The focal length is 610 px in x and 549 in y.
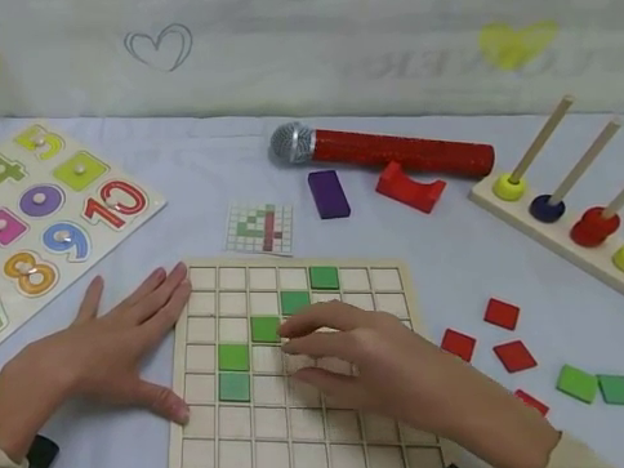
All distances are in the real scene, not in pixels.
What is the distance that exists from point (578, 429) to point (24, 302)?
484 mm

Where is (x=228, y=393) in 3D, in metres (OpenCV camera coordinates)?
(-0.073, 0.149, 0.529)

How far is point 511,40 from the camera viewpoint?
0.69 meters

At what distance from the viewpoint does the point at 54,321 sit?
1.798 feet

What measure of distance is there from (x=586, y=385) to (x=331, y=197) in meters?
0.28

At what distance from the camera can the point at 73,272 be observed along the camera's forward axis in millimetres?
581

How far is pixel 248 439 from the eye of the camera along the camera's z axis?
515 mm

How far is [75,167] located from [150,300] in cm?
21.4

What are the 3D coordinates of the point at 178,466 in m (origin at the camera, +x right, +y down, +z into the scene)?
(-0.108, 0.203, 0.494)

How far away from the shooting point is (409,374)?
43.9cm

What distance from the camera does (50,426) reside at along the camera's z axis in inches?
19.59

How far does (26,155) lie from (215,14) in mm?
284

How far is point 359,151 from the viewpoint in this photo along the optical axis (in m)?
0.68

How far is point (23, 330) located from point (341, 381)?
293 mm

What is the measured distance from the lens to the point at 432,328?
594 mm

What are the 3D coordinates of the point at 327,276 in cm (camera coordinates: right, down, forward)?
(1.1, 4.4, 61.1)

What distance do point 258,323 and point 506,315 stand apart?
221 millimetres

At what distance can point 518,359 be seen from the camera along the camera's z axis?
1.915 ft
